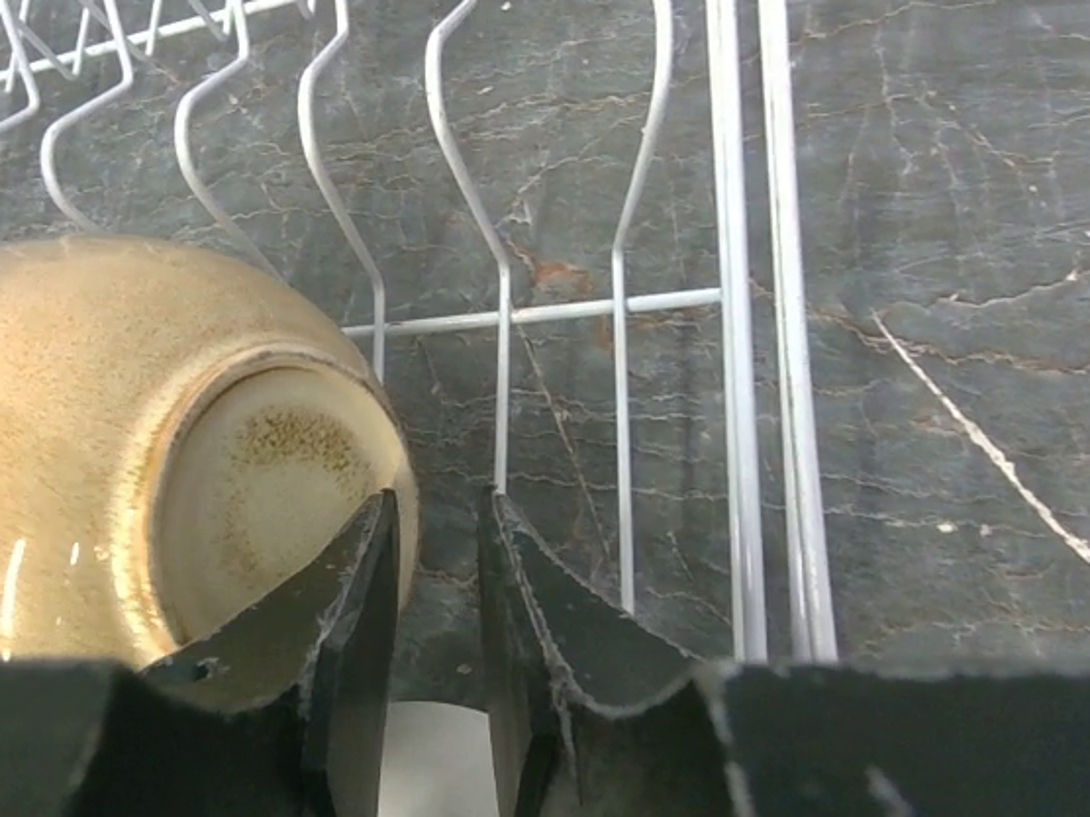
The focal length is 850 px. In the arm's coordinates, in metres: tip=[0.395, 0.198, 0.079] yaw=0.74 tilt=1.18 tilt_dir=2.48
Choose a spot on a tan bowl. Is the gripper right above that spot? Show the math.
Tan bowl: at (91, 402)
Spot straight below the gripper: (540, 549)
Error right in the picture ≈ -0.039 m
Error up in the picture ≈ 0.012 m
Picture right, in the arm's axes = (cos(yaw), sin(yaw)) = (cos(0.74), sin(0.74)) = (0.738, 0.674)
Picture up, in the arm's axes = (-sin(yaw), cos(yaw)) = (-0.674, 0.738)
Move = error right · picture right + error up · picture up = -0.039 · (0.738, 0.674) + 0.012 · (-0.674, 0.738) = (-0.037, -0.017) m
New position = tip + move = (0.395, 0.198) + (-0.037, -0.017) = (0.358, 0.181) m
Length of the move = √((-0.037)² + (-0.017)²) = 0.041 m
Lined up (within 0.02 m)? 0.041 ≥ 0.02, so no
